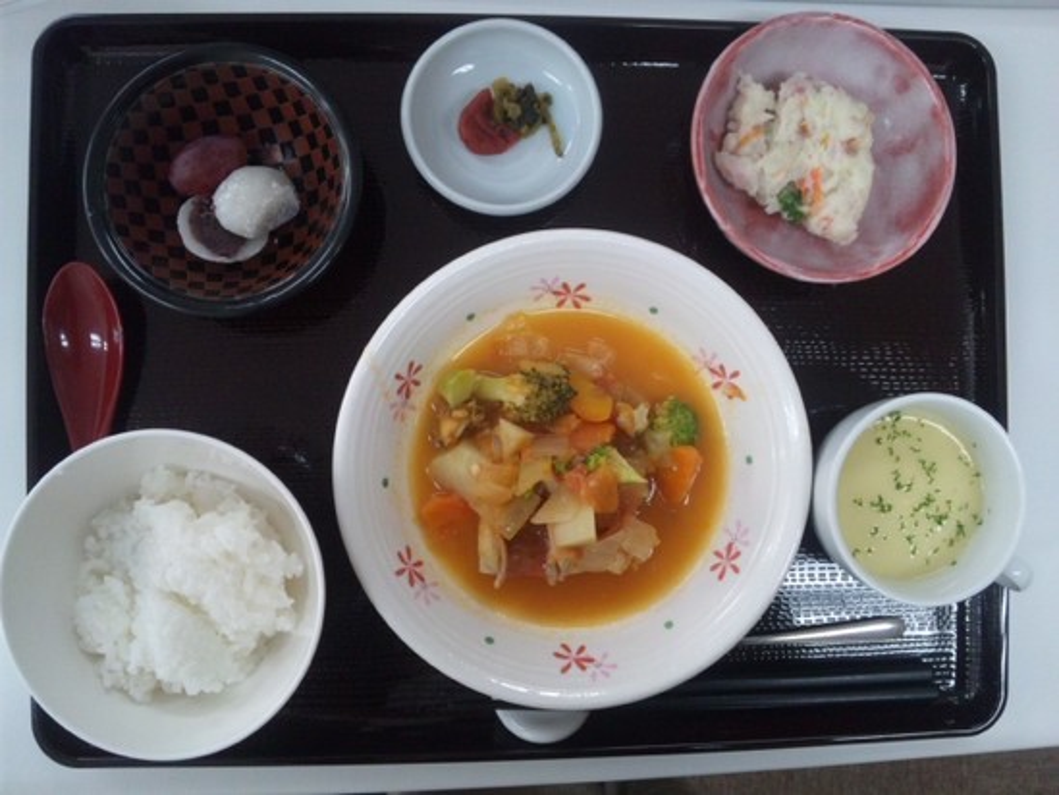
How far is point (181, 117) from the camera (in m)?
0.35
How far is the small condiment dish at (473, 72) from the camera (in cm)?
40.2
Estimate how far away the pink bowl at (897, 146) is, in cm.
40.0
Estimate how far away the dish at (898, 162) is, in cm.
40.0
